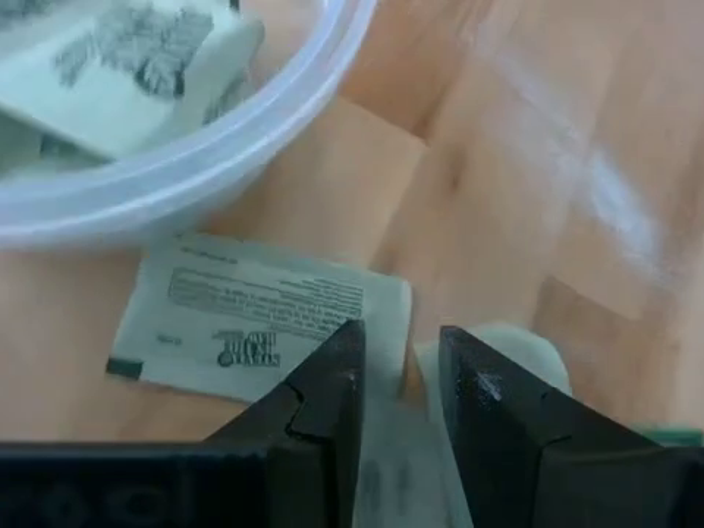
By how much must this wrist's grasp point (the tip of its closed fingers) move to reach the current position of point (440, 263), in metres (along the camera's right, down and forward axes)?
(0.009, -0.021, 0.008)

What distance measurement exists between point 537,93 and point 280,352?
103 millimetres

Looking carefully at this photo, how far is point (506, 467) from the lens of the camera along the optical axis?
0.067 meters

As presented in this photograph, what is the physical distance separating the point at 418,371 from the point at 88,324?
0.073 metres

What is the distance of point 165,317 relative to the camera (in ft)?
0.342

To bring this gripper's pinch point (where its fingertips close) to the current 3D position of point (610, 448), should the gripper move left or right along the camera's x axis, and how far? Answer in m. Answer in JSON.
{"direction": "right", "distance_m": 0.018}

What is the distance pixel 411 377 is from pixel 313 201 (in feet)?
0.157

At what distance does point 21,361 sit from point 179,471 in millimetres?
81

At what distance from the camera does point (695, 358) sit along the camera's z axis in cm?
12.6

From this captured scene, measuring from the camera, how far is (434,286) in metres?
0.115

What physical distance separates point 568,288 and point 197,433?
0.096 m

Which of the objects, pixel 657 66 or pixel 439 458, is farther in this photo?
pixel 657 66

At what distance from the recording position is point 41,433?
0.093 metres

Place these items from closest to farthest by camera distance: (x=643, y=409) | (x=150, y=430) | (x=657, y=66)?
(x=150, y=430) → (x=643, y=409) → (x=657, y=66)

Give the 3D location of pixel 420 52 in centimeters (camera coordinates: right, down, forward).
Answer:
(1.9, -5.9, 13.2)

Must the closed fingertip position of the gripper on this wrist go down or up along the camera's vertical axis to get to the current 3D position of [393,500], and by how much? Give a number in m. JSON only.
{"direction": "down", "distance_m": 0.031}

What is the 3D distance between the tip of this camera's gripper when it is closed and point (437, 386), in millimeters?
10

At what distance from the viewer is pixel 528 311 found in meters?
0.118

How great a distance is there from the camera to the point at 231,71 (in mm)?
103

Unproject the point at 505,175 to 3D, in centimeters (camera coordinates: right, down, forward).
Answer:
(4.2, -2.4, 12.8)

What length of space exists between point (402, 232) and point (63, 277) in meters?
0.076

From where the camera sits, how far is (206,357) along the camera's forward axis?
0.340ft

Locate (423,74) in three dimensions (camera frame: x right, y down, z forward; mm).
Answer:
(20, -52, 130)

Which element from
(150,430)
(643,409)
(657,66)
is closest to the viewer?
(150,430)

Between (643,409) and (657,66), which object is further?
(657,66)

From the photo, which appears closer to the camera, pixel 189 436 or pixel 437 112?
pixel 189 436

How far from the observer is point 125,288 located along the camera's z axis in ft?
0.341
